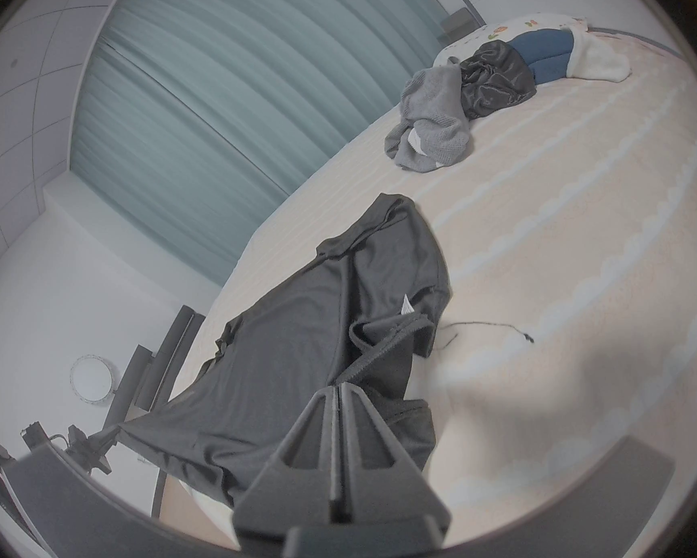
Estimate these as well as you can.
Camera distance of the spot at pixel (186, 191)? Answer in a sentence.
The depth is 146.9cm.
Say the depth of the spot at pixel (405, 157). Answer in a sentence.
The depth is 31.6cm.
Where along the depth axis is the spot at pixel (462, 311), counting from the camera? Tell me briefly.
Roughly 15.1cm from the viewpoint.
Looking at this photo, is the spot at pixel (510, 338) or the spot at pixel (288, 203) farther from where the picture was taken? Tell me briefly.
The spot at pixel (288, 203).
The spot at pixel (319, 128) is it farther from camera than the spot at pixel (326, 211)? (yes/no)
yes
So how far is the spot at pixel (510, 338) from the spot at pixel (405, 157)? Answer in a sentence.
The distance is about 31.4cm.
